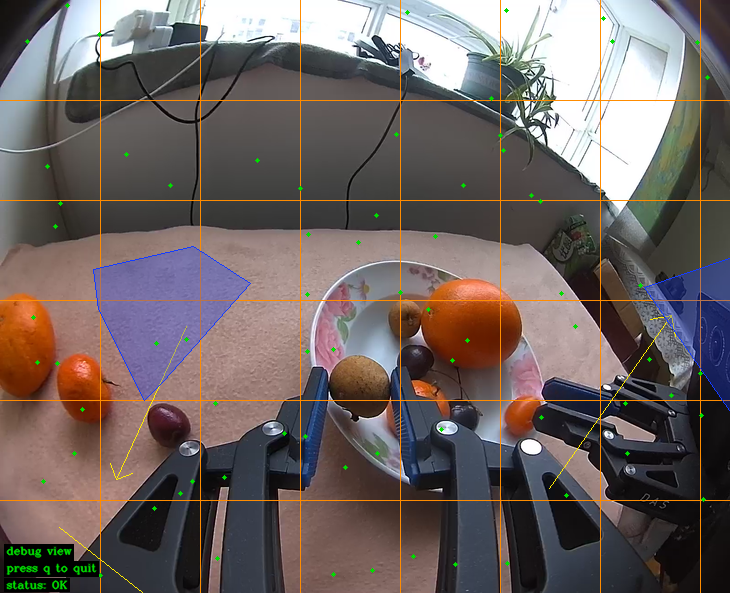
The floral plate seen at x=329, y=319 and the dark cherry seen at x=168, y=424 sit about eleven centimetres from each other.
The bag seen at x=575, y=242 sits sixty-two centimetres from the camera.
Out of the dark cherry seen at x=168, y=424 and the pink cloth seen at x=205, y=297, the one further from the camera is the pink cloth.
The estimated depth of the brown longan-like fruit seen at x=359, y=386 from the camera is eleven centimetres.
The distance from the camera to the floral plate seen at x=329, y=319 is seventeen centimetres.
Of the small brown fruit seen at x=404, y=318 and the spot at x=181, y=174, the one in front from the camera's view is the small brown fruit seen at x=404, y=318.
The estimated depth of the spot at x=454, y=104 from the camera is thirty-four centimetres.
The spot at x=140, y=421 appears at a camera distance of twelve centimetres.
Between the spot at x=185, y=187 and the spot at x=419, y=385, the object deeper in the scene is the spot at x=185, y=187.
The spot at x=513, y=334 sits seventeen centimetres from the camera.
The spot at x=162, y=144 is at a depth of twenty-five centimetres.
